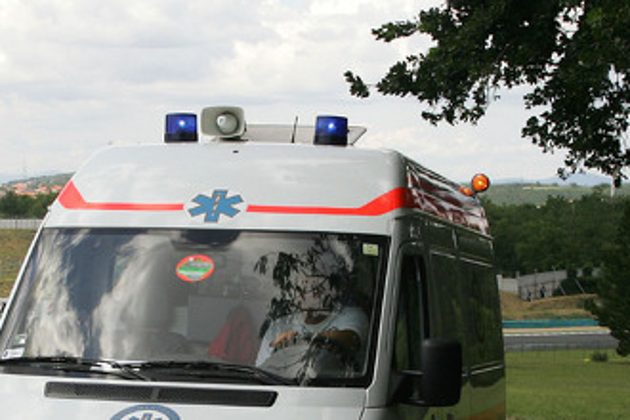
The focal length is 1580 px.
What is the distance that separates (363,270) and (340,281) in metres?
0.15

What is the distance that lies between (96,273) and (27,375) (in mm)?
634

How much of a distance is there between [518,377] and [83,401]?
5997 centimetres

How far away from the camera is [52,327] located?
757cm

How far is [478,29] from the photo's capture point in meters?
18.3

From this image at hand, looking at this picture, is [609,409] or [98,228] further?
[609,409]

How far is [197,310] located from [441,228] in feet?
7.19

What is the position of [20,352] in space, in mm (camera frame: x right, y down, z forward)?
(-1414, 682, 7540)

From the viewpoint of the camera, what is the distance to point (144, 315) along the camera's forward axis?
7.48 m

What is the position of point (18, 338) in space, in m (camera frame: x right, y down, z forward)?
(-1.44, 0.62, 7.62)

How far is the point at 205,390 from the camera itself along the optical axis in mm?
7012

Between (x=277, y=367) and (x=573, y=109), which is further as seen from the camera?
(x=573, y=109)

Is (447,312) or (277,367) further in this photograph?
(447,312)

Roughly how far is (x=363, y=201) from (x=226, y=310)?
0.96 meters

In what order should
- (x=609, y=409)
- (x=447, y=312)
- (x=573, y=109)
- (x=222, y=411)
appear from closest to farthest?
1. (x=222, y=411)
2. (x=447, y=312)
3. (x=573, y=109)
4. (x=609, y=409)

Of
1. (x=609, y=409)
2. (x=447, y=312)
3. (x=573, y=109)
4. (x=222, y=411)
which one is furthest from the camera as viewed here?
(x=609, y=409)

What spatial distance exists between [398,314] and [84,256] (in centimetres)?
157

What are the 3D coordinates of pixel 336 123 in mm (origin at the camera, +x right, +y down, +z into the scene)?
(121, -478, 8740)

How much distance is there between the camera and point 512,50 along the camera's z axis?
18.7m

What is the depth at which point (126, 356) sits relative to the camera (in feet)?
24.1

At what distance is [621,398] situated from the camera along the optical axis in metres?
46.5

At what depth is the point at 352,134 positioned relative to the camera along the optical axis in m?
9.24

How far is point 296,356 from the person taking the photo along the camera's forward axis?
725cm
